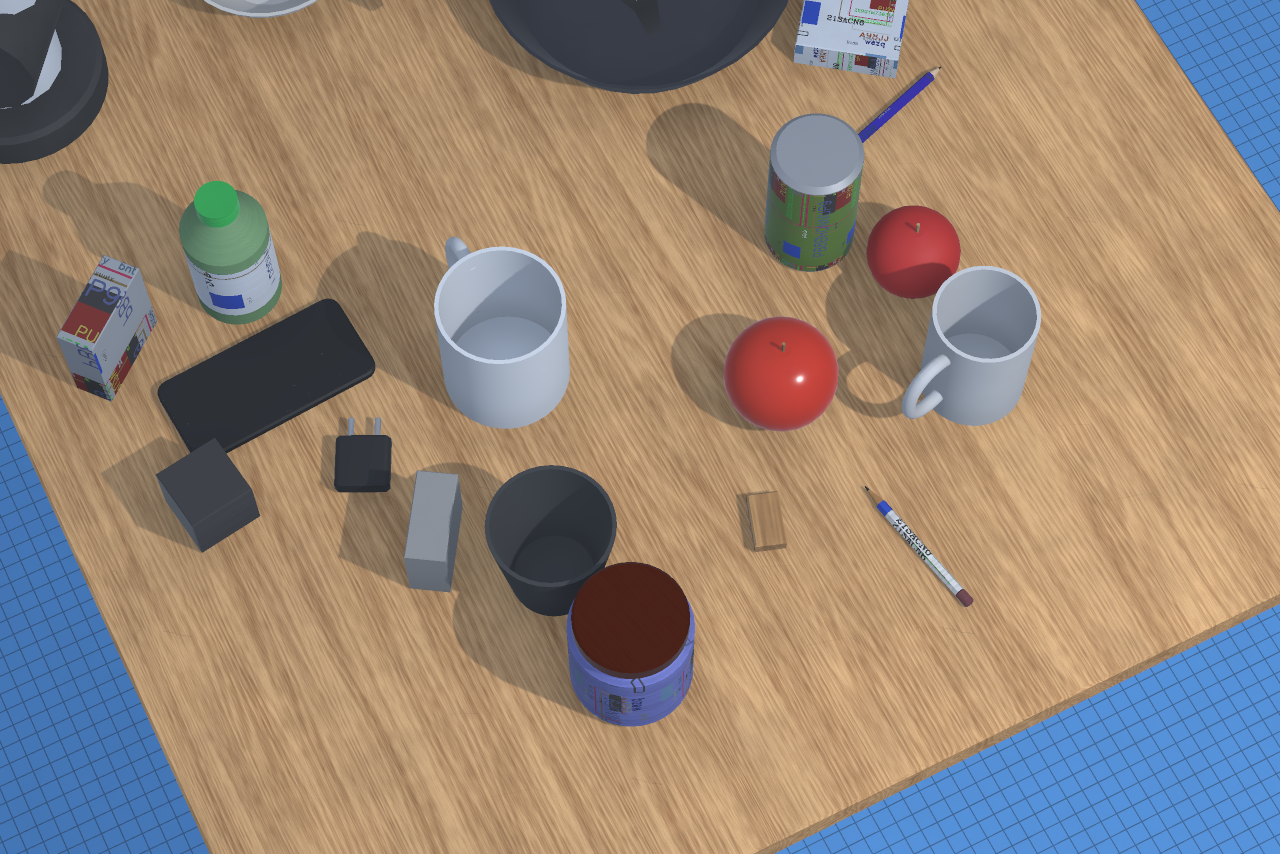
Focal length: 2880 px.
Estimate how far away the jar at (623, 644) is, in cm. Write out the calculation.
Physical size ≈ 8.2 cm
Opposite edges: (568, 644), (693, 644)
Size in pixels = 693 - 568 = 125 px
Depth = focal length × physical size / size in pixels = 2880 × 8.2 / 125 = 188.9 cm
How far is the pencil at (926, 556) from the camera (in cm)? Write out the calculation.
Physical size ≈ 11.2 cm
Opposite edges: (865, 487), (970, 604)
Size in pixels = √((970 - 865)² + (604 - 487)²) = 157 px
Depth = focal length × physical size / size in pixels = 2880 × 11.2 / 157 = 205.5 cm
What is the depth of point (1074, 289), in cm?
210.7
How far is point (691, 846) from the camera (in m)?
1.931
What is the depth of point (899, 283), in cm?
206.4
